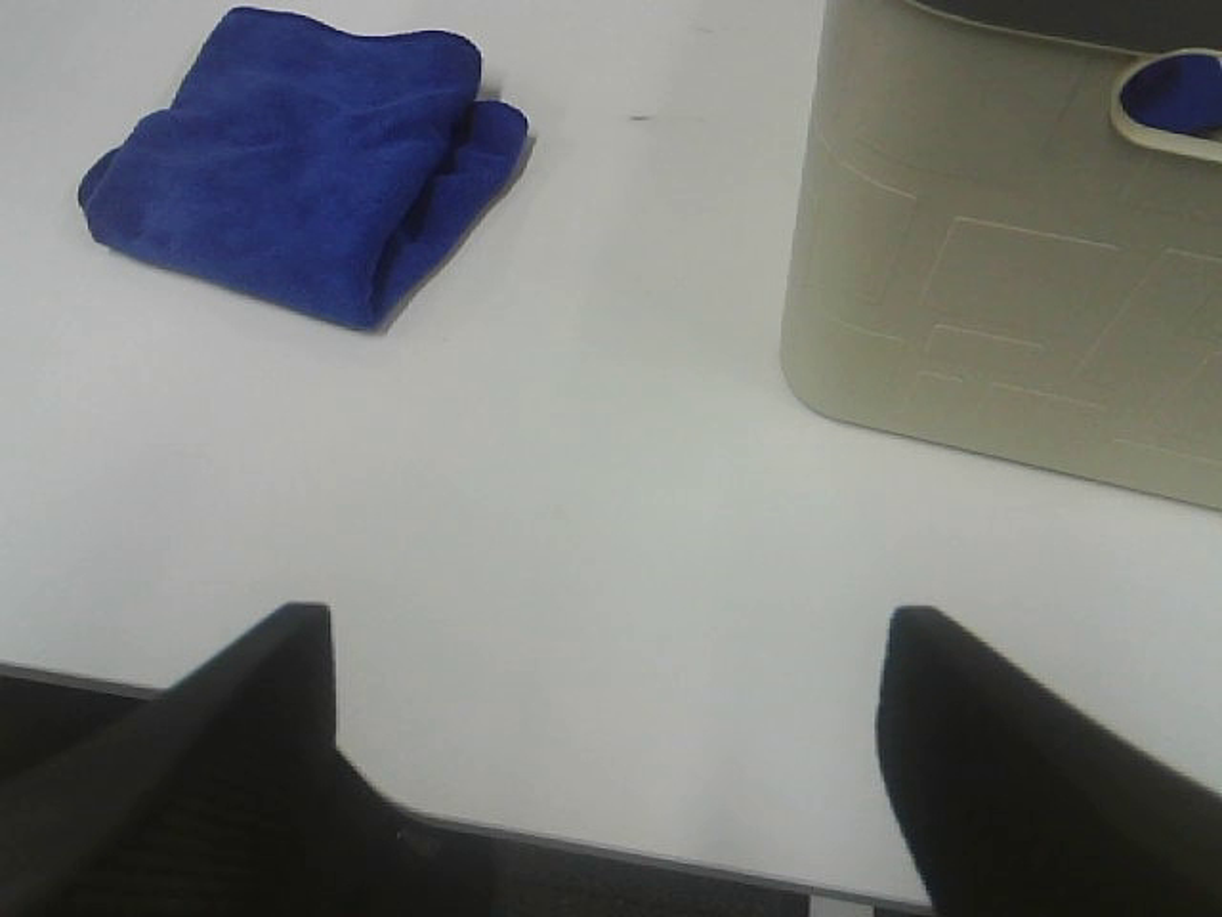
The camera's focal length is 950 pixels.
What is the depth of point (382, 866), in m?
0.297
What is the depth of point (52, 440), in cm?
38.1
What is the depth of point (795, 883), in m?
0.297
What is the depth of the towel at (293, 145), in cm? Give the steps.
Real span: about 15.8 cm
Endpoints: (170, 105), (483, 207)
Apparent span = sqrt((483 - 170)^2 + (207 - 105)^2) = 329 px
Distance from the camera = focal length * real span / apparent span = 950 * 15.8 / 329 = 45.6 cm
